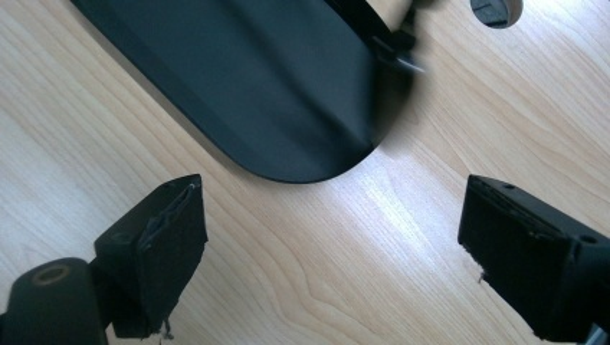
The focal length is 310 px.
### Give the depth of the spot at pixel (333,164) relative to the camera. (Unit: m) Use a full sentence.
The spot at pixel (333,164) has a depth from the camera of 0.249m.

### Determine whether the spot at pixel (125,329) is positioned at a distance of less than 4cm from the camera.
no

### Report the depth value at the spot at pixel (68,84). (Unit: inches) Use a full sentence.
The camera is separated from the spot at pixel (68,84) by 9.4in.

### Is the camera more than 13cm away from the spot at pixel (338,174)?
yes

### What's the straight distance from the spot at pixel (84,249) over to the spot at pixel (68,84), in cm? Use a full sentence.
The real-world distance between the spot at pixel (84,249) and the spot at pixel (68,84) is approximately 12.6cm.

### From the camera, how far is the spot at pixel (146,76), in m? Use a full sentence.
The spot at pixel (146,76) lies at roughly 0.241m from the camera.

